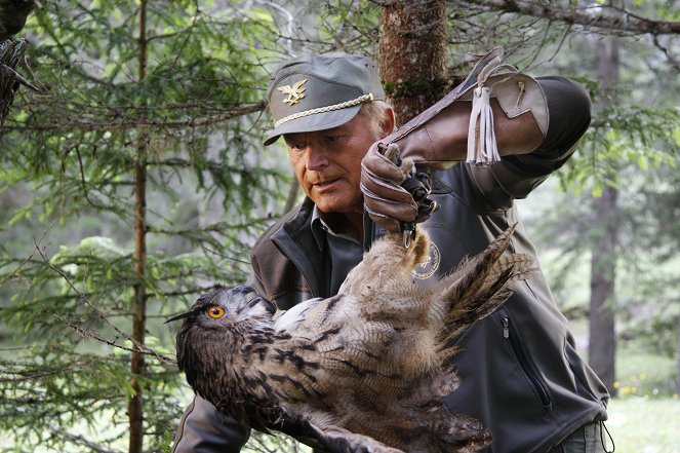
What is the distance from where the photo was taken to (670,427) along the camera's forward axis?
12.8m

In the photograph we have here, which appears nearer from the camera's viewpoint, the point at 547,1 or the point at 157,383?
the point at 547,1

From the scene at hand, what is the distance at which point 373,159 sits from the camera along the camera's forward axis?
2.21 metres

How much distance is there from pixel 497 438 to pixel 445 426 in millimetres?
599

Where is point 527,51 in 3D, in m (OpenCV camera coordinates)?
(1.33, -1.23, 5.34)

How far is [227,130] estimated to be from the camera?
5098mm

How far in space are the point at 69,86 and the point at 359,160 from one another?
2699 millimetres

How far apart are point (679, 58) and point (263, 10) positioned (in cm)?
1011

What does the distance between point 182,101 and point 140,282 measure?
1364 mm

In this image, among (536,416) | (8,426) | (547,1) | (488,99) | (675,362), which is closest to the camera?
(488,99)

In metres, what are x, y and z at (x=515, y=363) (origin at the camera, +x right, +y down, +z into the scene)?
(0.73, 0.56, 3.12)

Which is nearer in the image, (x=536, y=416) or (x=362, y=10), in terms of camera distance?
(x=536, y=416)

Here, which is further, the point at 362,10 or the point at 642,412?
the point at 642,412

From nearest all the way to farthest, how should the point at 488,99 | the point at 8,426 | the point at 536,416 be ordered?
the point at 488,99
the point at 536,416
the point at 8,426

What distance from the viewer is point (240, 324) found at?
2588 millimetres

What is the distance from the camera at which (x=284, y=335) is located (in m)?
2.52

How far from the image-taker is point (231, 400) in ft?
8.25

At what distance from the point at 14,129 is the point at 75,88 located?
0.56m

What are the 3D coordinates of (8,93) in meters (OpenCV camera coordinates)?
(-1.37, -0.55, 3.12)

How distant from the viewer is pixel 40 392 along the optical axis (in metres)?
4.97

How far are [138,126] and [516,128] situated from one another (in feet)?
9.60

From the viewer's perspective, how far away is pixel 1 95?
3051mm

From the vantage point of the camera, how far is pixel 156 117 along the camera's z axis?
496 cm
